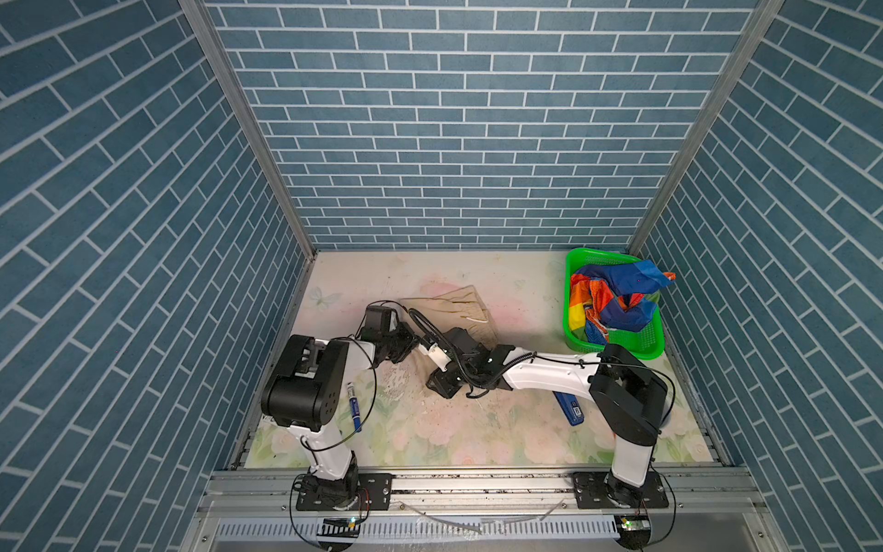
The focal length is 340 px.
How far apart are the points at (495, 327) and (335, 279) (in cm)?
56.6
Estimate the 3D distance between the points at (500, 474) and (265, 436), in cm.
57.6
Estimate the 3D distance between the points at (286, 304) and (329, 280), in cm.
16.0
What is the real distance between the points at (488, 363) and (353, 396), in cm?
42.3
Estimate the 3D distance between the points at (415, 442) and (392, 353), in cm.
22.2
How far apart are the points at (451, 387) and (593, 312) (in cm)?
48.7
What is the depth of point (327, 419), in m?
0.510
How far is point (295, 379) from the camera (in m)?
0.507
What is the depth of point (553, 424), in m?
0.854
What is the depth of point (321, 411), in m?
0.486
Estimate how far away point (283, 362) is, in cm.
51.7
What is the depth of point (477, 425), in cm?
85.3
